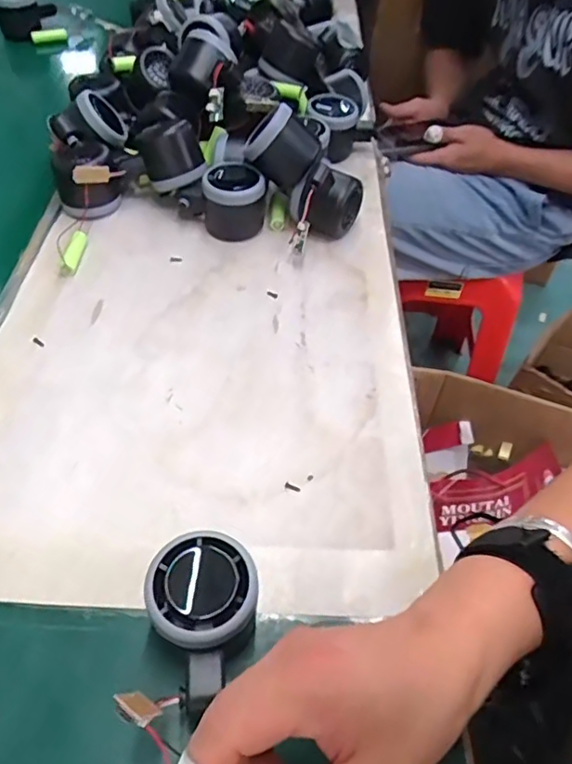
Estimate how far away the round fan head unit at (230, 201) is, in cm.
55.6
